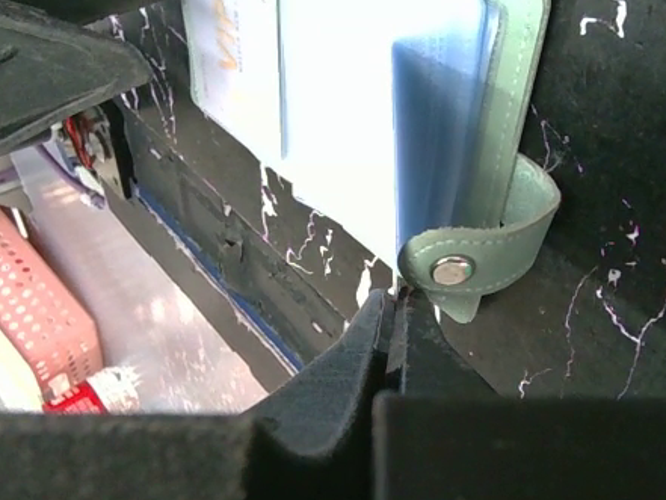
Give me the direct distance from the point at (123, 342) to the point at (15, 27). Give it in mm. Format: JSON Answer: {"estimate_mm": 559}
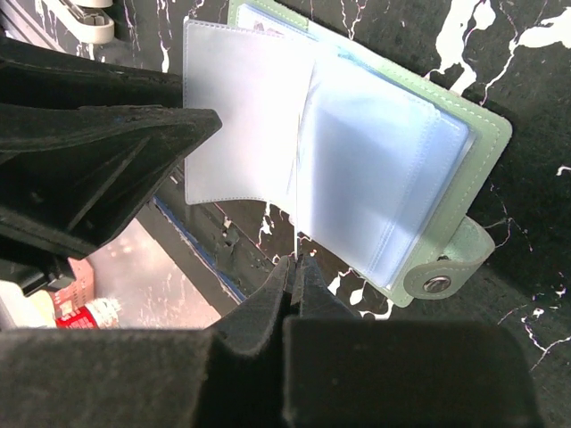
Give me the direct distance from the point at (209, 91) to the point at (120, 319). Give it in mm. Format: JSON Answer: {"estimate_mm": 647}
